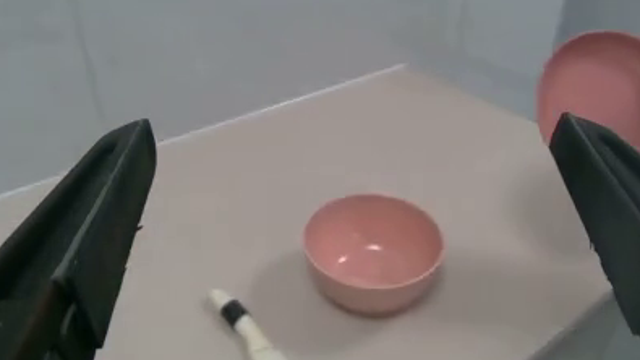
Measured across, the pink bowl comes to 15 cm.
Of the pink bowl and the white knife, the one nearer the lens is the white knife.
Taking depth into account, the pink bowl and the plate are 31 cm apart.
